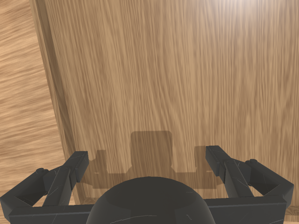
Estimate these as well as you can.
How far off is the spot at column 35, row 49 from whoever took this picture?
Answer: about 9.1 inches
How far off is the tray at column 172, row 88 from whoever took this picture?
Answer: about 8.1 inches
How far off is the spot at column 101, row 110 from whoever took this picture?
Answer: about 9.0 inches
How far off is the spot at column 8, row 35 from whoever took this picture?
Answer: about 9.2 inches
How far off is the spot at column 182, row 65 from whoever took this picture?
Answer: about 7.8 inches
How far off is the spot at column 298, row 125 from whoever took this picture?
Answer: about 7.4 inches
